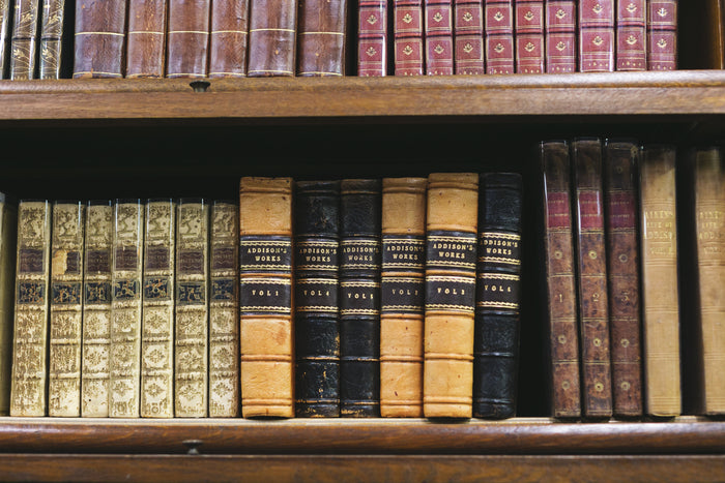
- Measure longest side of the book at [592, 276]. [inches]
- ~8.4 inches
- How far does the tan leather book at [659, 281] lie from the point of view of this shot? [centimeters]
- ~86.0 centimeters
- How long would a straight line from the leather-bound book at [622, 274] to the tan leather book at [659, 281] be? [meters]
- ~0.027 meters
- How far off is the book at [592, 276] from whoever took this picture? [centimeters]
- ~86.3 centimeters
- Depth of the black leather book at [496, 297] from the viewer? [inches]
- ~34.4 inches
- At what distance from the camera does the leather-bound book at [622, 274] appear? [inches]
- ~34.0 inches
